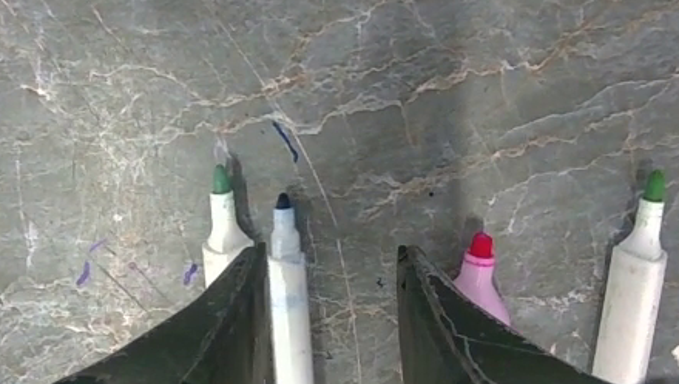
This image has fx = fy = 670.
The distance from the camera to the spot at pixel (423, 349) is 9.8 cm.
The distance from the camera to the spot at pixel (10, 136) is 16.2 cm.
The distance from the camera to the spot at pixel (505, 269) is 16.8 cm.
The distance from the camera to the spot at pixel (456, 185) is 16.2 cm.
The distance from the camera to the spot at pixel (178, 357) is 8.5 cm.
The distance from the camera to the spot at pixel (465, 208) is 16.4 cm.
